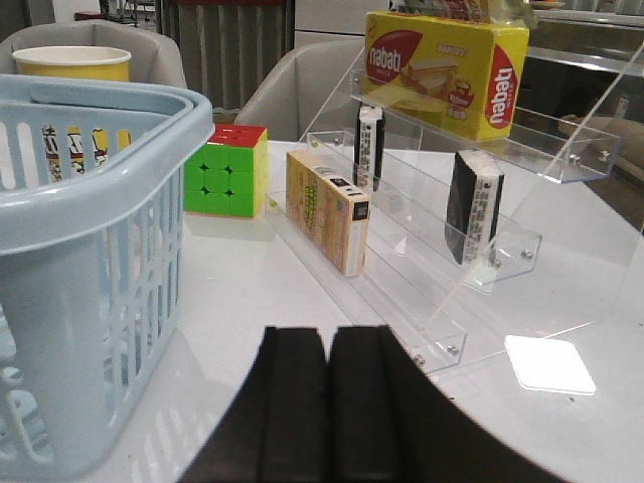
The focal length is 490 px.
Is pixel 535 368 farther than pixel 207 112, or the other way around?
pixel 535 368

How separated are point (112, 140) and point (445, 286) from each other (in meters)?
0.33

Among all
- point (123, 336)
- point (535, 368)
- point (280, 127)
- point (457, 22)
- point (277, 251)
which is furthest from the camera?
point (280, 127)

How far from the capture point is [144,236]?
282 millimetres

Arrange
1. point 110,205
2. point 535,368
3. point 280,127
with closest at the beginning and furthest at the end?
point 110,205 < point 535,368 < point 280,127

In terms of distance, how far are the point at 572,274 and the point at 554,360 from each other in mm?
161

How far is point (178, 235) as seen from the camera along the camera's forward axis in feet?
1.17

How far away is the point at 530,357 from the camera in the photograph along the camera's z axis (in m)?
0.40

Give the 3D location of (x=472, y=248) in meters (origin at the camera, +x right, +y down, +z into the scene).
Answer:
(0.112, 0.013, 0.363)

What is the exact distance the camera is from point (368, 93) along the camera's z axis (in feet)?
1.84

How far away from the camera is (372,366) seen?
0.327 feet

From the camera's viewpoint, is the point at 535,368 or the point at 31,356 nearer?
the point at 31,356

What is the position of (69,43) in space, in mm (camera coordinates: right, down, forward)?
(-526, -393, 1058)

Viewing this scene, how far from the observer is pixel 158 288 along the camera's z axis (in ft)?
1.08

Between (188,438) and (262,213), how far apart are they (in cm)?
33.9

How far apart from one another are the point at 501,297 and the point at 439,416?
433 millimetres

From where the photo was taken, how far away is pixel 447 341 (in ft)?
1.35

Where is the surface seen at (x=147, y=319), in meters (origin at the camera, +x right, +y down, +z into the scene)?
(-0.109, 0.057, 0.316)

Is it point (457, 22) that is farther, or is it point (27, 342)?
point (457, 22)

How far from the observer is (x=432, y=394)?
0.09 m

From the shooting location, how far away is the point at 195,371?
368 mm

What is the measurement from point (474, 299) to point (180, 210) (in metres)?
0.29

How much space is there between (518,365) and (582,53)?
242 mm
